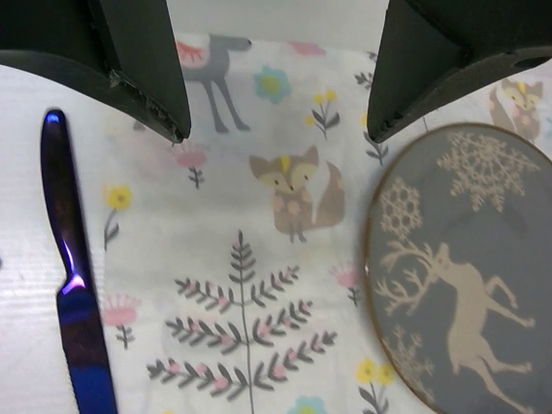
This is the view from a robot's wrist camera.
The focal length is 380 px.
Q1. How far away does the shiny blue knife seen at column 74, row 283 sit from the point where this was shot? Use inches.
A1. Approx. 7.9 inches

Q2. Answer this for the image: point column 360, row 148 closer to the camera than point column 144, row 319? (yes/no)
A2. No

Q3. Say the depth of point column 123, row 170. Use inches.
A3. Approx. 8.6 inches

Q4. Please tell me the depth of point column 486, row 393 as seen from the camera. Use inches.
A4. Approx. 10.2 inches

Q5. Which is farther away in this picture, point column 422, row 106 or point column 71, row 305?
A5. Point column 71, row 305

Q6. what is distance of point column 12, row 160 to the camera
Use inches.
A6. Approx. 8.0 inches

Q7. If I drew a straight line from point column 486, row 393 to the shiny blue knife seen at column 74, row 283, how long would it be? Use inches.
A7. Approx. 10.5 inches

